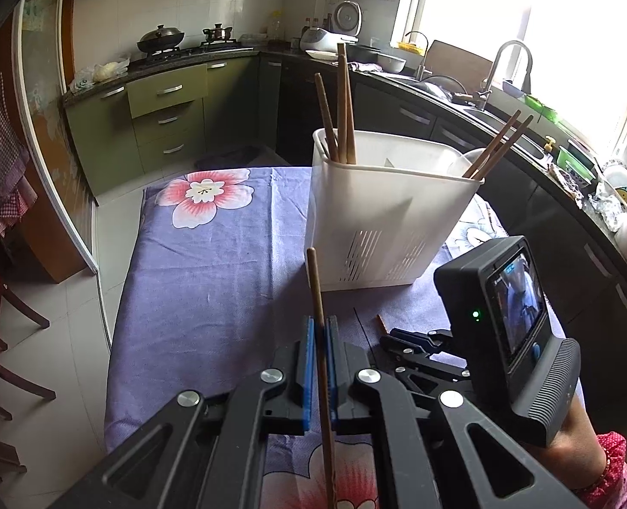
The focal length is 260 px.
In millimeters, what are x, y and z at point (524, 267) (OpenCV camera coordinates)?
(128, 7, 122)

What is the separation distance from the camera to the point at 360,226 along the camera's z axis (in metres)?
0.210

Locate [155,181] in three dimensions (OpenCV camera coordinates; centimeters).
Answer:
(-110.6, -51.4, 155.7)

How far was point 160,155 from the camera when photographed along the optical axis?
145.2cm

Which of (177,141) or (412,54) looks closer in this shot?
(412,54)

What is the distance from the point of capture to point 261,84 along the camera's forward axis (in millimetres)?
1483

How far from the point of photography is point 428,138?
816 millimetres

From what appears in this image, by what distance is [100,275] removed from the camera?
103.4 centimetres

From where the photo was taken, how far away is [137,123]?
118.6cm

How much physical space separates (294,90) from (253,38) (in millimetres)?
996

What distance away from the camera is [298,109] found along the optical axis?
1339 mm

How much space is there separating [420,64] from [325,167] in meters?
1.452

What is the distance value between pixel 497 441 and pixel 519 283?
106 mm

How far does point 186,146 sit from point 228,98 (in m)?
0.427

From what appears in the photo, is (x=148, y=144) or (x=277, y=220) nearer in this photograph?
(x=277, y=220)

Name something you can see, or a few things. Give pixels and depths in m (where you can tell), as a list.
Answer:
- white plastic holder (385, 211): 0.200 m
- tap (492, 68): 0.740 m
- pink sleeve (612, 481)

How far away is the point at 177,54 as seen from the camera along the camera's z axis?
1189mm
